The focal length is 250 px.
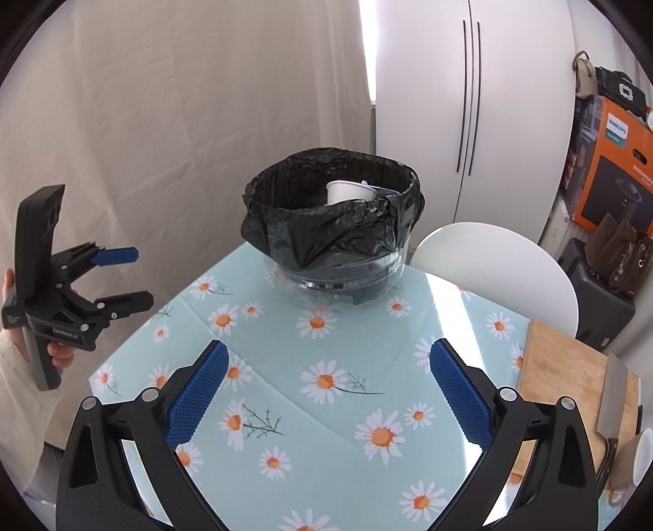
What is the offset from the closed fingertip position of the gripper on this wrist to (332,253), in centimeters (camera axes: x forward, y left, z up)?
(13.4, -0.6, 5.5)

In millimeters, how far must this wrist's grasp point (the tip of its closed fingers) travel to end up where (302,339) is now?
245

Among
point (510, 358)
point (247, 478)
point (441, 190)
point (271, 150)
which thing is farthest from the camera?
point (441, 190)

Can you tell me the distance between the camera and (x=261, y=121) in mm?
671

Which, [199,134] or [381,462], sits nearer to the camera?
[381,462]

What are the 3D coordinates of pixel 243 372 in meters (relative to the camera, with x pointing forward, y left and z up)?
(0.326, 0.118, -0.145)

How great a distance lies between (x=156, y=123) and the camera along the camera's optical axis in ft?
1.40

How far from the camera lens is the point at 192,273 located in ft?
2.28

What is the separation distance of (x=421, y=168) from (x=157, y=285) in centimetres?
128.0

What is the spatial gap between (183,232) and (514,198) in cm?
137.2

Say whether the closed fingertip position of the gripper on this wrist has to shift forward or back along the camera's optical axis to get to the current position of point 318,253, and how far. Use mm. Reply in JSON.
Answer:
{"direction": "forward", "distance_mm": 143}

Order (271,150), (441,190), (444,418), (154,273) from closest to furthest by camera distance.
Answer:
(444,418) → (154,273) → (271,150) → (441,190)

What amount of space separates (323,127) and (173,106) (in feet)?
1.98

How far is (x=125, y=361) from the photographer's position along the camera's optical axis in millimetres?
334

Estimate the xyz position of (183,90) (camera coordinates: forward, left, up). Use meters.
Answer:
(0.436, 0.360, 0.459)

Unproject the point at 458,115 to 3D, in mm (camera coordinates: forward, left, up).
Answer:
(876, -611, 720)

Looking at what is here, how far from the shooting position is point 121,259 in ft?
0.71

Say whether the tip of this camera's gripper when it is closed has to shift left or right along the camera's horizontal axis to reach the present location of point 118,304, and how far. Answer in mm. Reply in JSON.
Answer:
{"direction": "left", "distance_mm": 165}

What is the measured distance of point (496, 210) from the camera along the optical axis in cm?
103.1

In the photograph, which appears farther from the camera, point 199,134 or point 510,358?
point 199,134

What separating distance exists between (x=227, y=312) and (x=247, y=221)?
0.588 feet

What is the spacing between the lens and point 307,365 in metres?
0.33

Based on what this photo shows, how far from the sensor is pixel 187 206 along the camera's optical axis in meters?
0.60

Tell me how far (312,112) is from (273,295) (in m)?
0.75

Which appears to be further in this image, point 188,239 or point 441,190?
point 441,190

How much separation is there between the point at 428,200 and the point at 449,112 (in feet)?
1.68

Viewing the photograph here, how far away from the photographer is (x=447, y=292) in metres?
0.40
